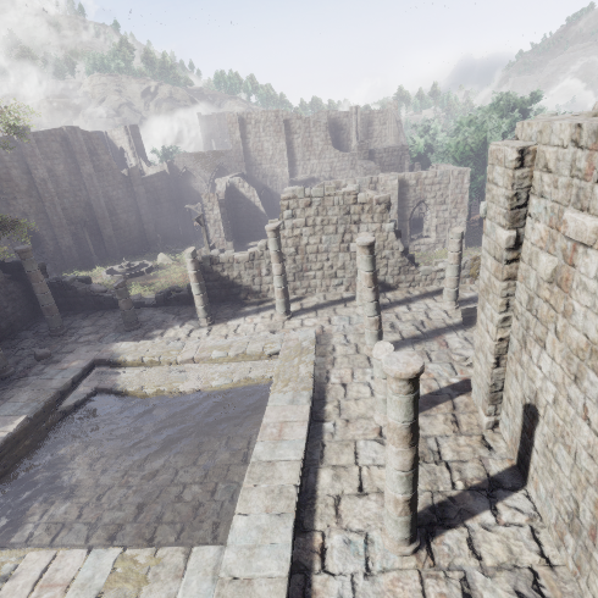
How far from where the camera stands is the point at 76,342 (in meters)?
17.3

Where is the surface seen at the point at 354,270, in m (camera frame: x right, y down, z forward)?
(2.67, -1.30, 18.56)

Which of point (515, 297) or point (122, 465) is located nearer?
point (515, 297)

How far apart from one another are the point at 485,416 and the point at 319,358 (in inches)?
226

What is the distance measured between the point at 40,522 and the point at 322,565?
652 cm

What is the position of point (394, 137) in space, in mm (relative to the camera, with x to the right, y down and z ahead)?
(12041, -19890, 49942)

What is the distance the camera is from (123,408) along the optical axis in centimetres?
1259

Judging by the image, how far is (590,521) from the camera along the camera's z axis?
556cm

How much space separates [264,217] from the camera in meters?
40.0

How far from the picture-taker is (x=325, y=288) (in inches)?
748

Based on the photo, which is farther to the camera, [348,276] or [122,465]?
[348,276]

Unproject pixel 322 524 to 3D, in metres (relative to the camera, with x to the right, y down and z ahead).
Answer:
(0.48, 4.55, 7.48)

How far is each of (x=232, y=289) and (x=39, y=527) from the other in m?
12.4

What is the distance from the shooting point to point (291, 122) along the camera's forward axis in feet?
151

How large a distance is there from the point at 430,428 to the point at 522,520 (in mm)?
2913

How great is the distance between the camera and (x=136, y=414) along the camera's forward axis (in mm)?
12206

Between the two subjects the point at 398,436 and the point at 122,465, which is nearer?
the point at 398,436

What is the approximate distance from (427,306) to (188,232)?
3982cm

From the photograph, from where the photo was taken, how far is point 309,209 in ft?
58.2

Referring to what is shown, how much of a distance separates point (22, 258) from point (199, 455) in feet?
40.5

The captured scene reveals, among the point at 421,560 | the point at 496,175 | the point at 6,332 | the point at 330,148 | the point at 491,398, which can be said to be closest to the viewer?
the point at 421,560

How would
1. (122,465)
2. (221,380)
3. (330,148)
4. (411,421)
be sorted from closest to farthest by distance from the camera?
(411,421) → (122,465) → (221,380) → (330,148)

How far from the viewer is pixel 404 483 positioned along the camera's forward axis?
6156mm
